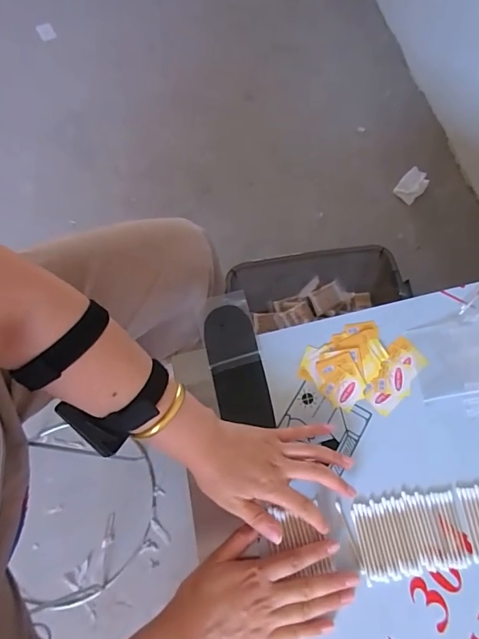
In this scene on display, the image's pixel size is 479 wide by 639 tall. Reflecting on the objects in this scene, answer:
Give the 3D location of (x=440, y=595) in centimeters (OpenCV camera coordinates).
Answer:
(20.5, 27.6, 39.8)

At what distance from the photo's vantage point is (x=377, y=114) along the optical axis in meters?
1.249

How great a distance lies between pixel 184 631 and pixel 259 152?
138.2 centimetres

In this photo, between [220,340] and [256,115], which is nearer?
[220,340]

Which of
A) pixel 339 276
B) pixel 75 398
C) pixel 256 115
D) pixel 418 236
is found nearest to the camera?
pixel 75 398

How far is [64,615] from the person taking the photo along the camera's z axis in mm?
848

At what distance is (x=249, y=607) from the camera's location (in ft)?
1.310

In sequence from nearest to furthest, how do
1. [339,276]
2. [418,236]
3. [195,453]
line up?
1. [195,453]
2. [339,276]
3. [418,236]

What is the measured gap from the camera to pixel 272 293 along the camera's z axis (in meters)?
0.996

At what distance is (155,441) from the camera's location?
0.416 meters

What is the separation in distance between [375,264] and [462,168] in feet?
1.705

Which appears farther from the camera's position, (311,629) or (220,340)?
(220,340)

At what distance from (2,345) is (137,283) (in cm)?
24.3

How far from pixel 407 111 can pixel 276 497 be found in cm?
125.6

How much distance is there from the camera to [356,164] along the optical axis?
1215 mm

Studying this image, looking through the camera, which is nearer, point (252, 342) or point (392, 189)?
point (252, 342)

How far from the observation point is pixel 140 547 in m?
0.891

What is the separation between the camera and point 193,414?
0.420 meters

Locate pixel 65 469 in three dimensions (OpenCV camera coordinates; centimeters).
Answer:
(-35.4, 31.5, 96.5)

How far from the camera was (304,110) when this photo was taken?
4.406ft

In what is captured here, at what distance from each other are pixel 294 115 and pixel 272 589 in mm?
1341

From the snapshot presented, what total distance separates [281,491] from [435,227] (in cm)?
95.1

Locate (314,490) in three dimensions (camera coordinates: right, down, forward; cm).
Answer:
(8.6, 18.5, 45.2)
